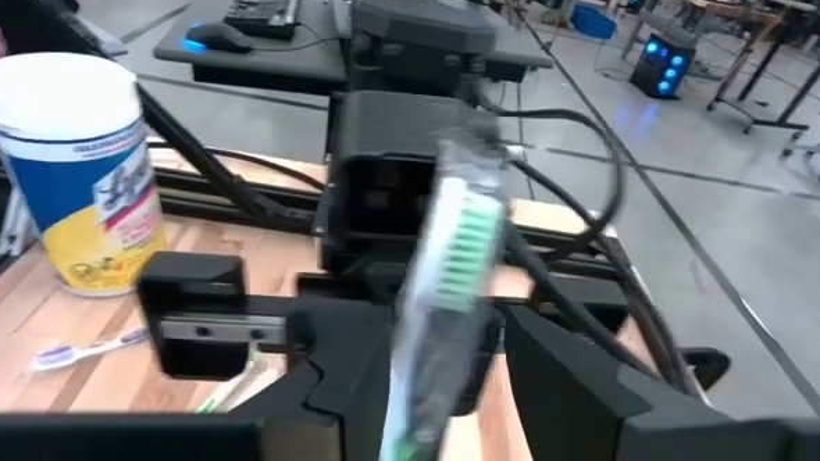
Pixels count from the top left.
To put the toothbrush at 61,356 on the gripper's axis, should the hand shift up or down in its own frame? down
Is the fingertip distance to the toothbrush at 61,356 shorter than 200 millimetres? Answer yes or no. no
